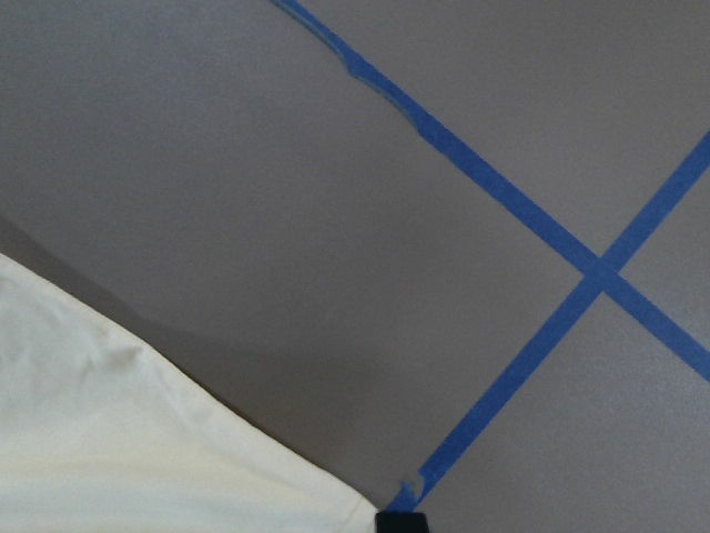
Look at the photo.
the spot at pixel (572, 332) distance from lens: 0.224 metres
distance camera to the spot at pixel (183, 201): 0.229 metres
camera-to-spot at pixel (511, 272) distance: 0.225 metres
